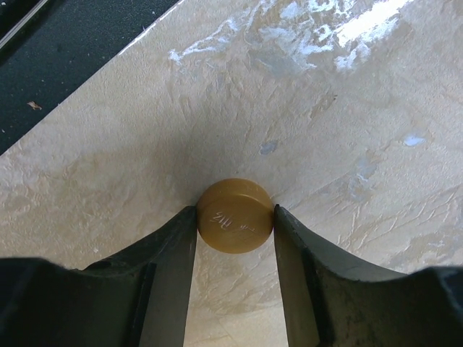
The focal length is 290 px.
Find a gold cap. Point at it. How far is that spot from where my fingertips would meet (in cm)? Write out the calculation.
Where the fingertips would meet: pixel (234, 212), depth ≈ 14.9 cm
Gold cap: pixel (235, 207), depth ≈ 13.4 cm
Ahead = object depth - fingertip depth = 13.4 - 14.9 = -1.5 cm
Right of the fingertips ≈ 0.1 cm
Down from the fingertips ≈ -0.4 cm
Total distance = √(ahead² + right² + down²) = √((-1.5)² + 0.1² + (-0.4)²) = 1.6 cm
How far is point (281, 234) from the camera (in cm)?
12.5
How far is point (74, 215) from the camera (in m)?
0.153
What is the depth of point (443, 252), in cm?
17.0
